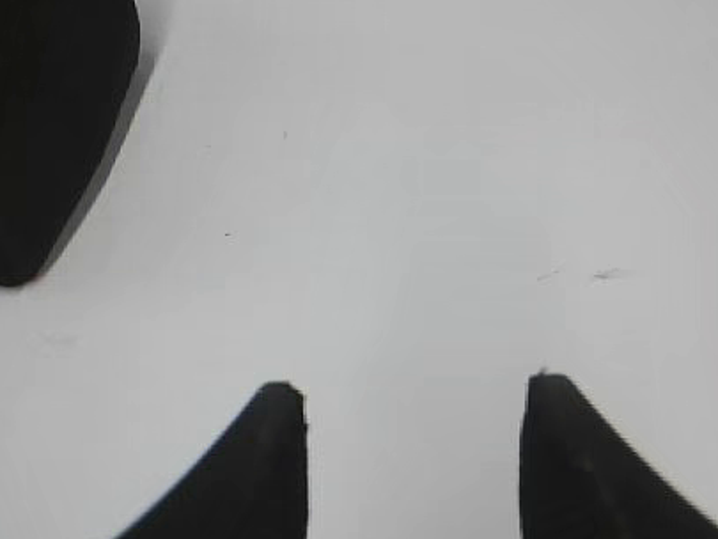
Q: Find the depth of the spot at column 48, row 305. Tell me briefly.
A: The range from the camera to the spot at column 48, row 305 is 373 mm.
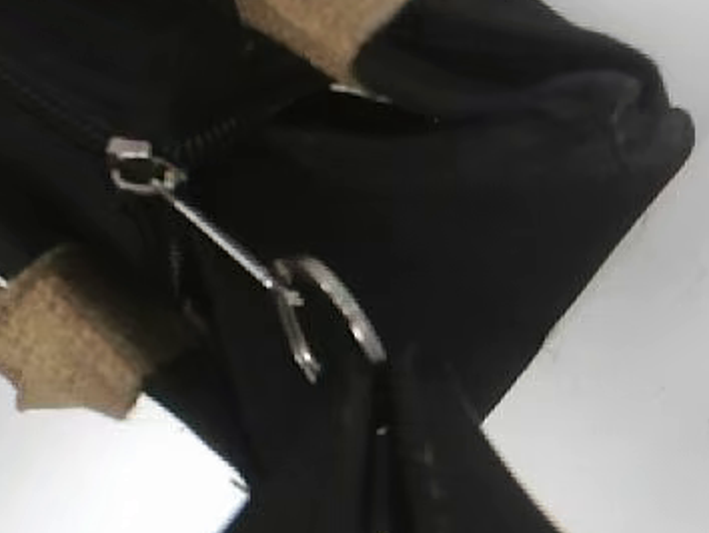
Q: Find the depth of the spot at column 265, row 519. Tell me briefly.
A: The range from the camera to the spot at column 265, row 519 is 84 mm.
